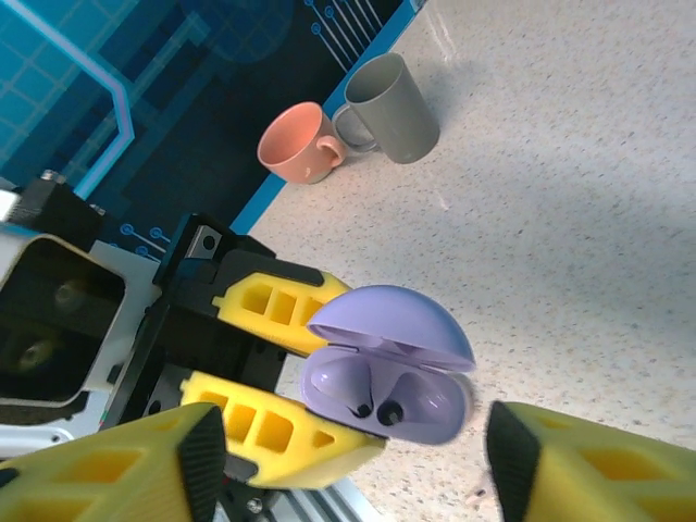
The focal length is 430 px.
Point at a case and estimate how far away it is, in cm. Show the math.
Pixel: (386, 375)
Edge pixels: (377, 435), (404, 288)
Span in the image = √((404 - 377)² + (435 - 288)²) = 149 px
Actual span ≈ 4.2 cm
Depth = focal length × actual span / span in the image = 430 × 4.2 / 149 = 12.1 cm
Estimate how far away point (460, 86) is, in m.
0.583
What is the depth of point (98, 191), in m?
0.606
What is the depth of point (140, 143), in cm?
61.6
